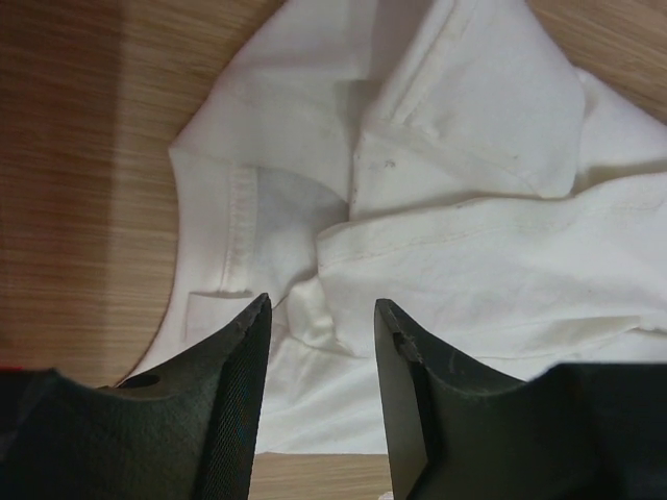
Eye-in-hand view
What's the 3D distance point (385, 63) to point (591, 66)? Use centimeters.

That's roughly 9.1 cm.

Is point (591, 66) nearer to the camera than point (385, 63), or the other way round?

Point (385, 63), I think.

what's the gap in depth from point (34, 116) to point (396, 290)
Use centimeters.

It's 6.3 cm farther away.

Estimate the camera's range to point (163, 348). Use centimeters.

I'd estimate 18.7 cm.

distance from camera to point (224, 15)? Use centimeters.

Depth: 12.6 cm.

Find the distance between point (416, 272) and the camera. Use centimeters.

Estimated at 18.8 cm.

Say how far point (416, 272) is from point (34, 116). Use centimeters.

Around 15.4 cm.

